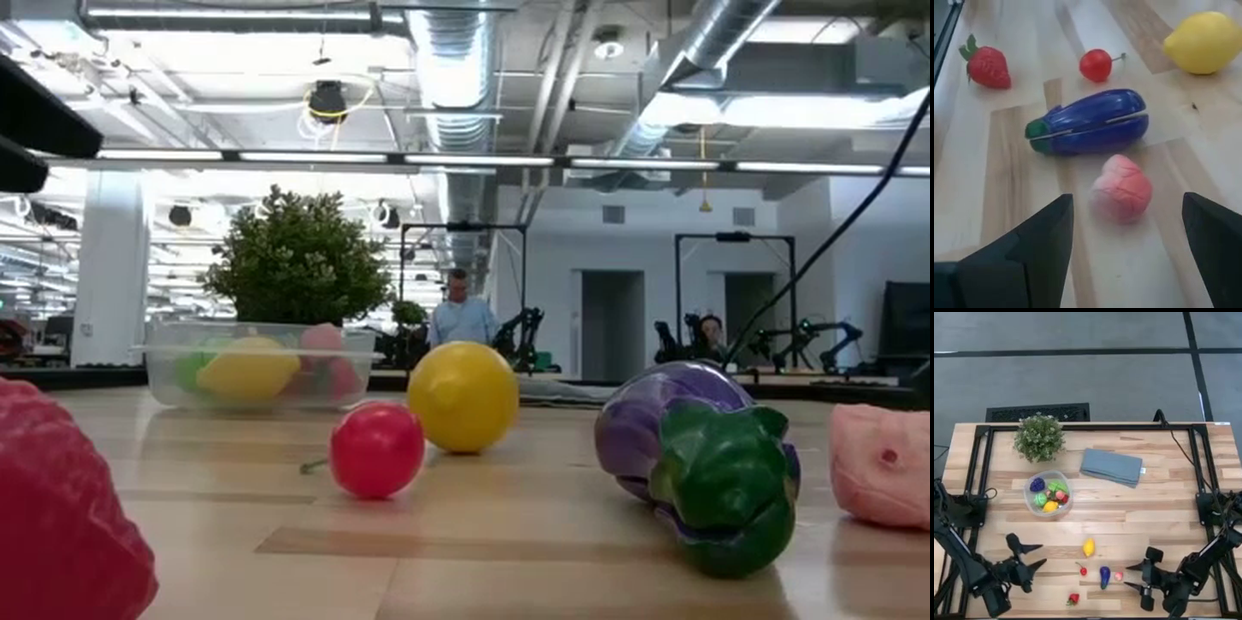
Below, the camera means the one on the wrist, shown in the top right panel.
The gripper must shift which way to line up with the eggplant near column 1088, row 124, left or right? -> left
Operator question: how far should I jog the arm left/right and up/down to center on the cherry near column 1095, row 63? -> left 1.7 cm and up 4.7 cm
How far must the end effector move forward until its tips are level with the cherry near column 1095, row 63? -> 12.7 cm
Estimate how much forward motion is left before the fingertips draw even with the eggplant near column 1088, row 124. -> 5.5 cm
